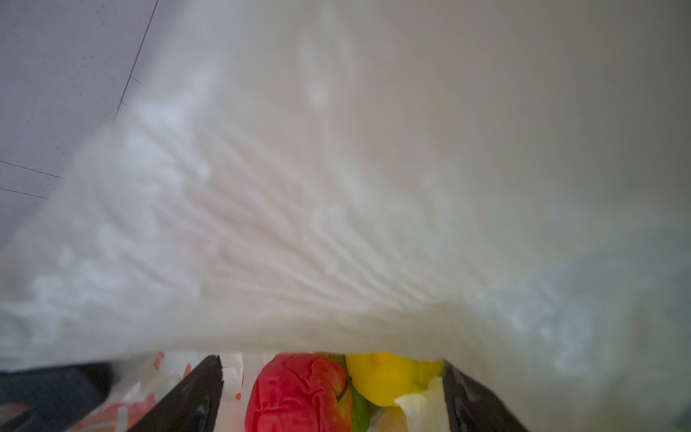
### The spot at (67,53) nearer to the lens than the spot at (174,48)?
Yes

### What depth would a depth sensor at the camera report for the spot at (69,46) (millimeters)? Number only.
321

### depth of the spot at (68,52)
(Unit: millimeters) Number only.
324

